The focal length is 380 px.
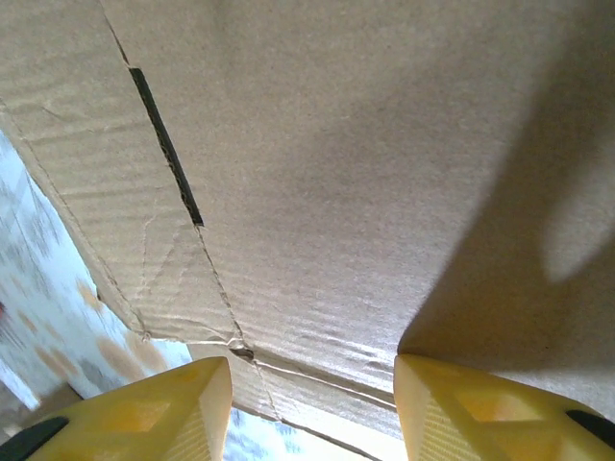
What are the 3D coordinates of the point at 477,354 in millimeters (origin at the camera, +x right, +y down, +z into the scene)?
(36, 27, 81)

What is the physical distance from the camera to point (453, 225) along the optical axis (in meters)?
0.07

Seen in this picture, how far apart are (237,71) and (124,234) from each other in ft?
0.25

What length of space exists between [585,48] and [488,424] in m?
0.06

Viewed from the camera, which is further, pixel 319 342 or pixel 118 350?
pixel 118 350

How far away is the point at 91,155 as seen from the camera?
10.7cm

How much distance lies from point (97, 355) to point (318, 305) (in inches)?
7.65

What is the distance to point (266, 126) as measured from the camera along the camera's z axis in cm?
7.6

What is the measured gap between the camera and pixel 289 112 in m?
0.07

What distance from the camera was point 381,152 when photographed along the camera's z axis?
67mm

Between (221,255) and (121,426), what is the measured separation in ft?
0.16

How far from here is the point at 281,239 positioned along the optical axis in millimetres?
91

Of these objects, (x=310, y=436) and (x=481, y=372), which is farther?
(x=310, y=436)

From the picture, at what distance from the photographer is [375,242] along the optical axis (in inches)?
3.07

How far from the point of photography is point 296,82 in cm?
6.7

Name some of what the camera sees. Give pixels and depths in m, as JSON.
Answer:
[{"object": "cardboard", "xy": [365, 163], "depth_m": 0.069}]

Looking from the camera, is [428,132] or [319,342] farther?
[319,342]

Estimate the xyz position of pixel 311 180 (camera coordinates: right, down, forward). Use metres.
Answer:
(0.000, -0.010, 0.077)
